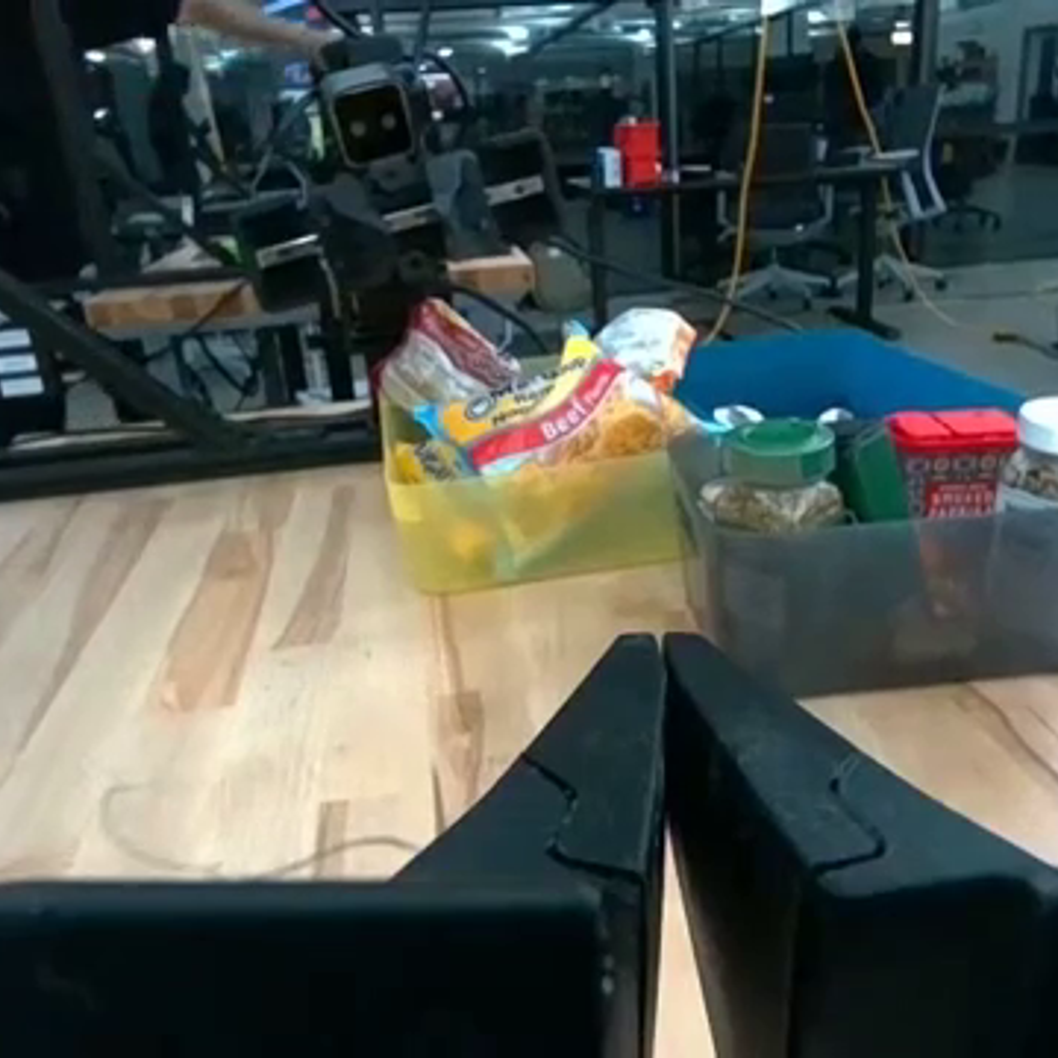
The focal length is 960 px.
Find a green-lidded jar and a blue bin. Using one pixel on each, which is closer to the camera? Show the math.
Green-lidded jar: pixel (771, 495), depth ≈ 38.0 cm
Blue bin: pixel (809, 371), depth ≈ 76.6 cm
Compare the depths: 38.0 < 76.6
Closer: green-lidded jar
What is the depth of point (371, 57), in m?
0.575
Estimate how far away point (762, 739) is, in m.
0.077
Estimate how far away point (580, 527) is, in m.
0.520
